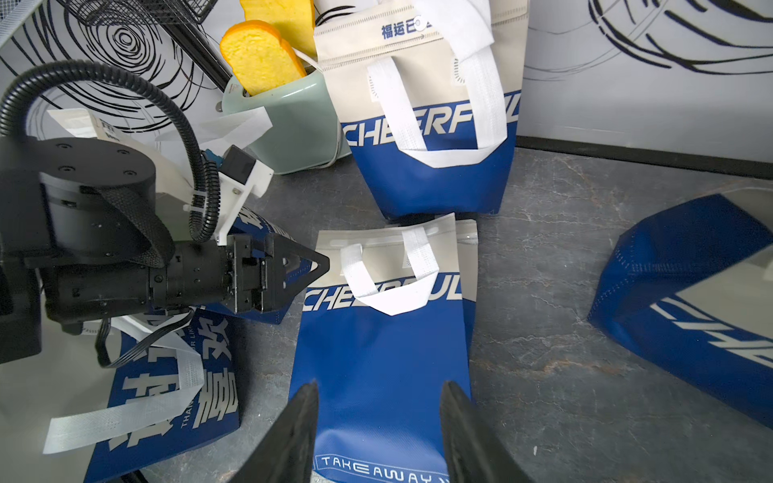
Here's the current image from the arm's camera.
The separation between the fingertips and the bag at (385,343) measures 0.183m.
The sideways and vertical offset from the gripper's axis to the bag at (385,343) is 0.005m right and 0.120m down.
